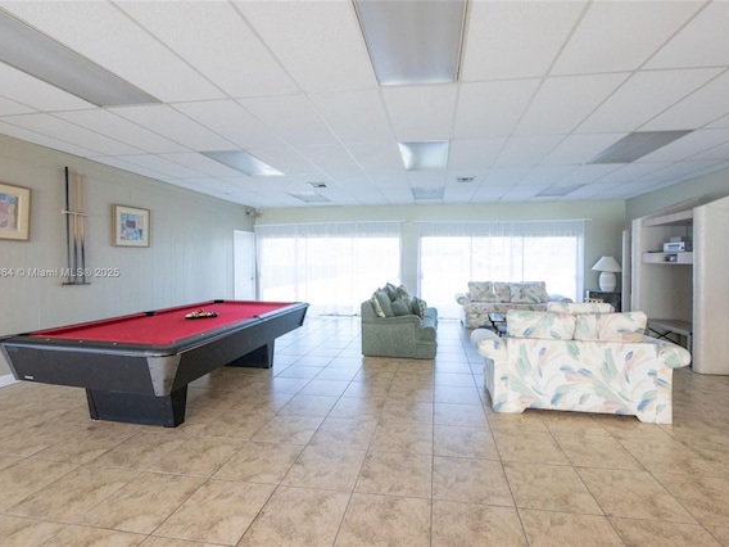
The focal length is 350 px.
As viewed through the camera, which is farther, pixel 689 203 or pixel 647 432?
pixel 689 203

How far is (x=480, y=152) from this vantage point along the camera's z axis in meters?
4.10

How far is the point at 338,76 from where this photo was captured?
244cm

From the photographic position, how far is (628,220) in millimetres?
7191

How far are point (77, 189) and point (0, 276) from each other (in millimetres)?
1305

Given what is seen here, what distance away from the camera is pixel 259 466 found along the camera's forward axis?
228 cm

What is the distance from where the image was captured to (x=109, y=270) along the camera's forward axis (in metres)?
4.83

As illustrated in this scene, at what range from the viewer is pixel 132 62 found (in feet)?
7.45

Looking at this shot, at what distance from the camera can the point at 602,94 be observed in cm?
268

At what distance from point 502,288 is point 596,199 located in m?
2.68

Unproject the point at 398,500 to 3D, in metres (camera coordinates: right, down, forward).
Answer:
(0.19, 1.25, 1.95)

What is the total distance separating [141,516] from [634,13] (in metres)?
3.64

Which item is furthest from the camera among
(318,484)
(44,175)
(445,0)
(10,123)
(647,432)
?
(44,175)

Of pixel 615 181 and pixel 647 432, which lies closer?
pixel 647 432

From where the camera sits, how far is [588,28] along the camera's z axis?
6.34 ft

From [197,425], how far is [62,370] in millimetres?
1009

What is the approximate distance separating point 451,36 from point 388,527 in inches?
104

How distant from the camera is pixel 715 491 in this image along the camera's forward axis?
6.57ft

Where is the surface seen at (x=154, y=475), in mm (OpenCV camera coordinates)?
(-1298, 1250, 2192)

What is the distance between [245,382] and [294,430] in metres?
1.34

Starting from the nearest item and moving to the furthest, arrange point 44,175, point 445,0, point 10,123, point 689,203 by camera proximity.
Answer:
1. point 445,0
2. point 10,123
3. point 44,175
4. point 689,203

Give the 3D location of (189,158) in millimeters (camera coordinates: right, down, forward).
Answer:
(-2172, -1424, 4395)
